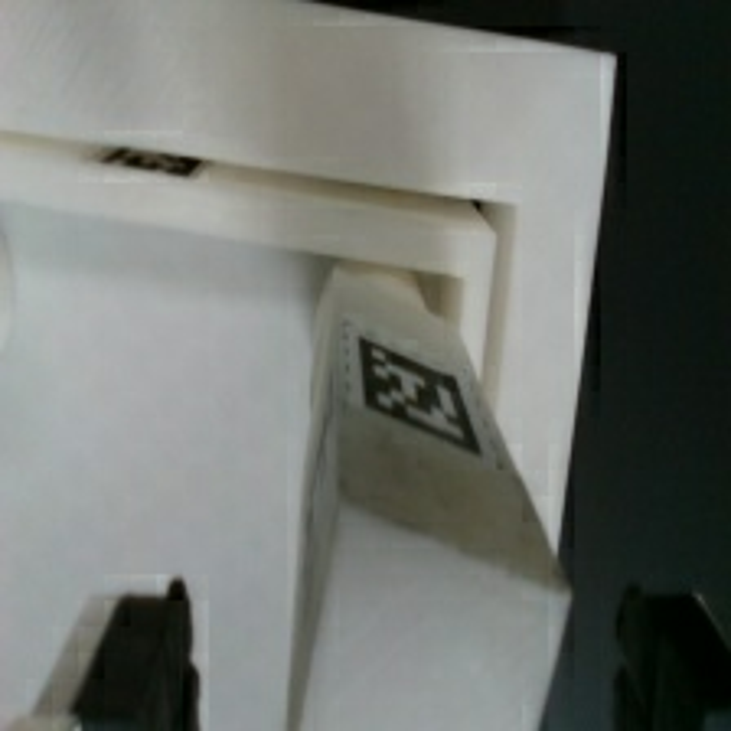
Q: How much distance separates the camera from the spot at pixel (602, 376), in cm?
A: 15.7 cm
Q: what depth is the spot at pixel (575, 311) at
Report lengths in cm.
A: 12.4 cm
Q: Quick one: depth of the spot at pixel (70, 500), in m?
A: 0.151 m
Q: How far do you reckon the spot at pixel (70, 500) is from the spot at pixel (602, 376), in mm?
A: 159 mm
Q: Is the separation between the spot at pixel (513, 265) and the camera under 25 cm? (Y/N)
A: Y
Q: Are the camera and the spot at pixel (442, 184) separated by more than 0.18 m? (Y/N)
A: N
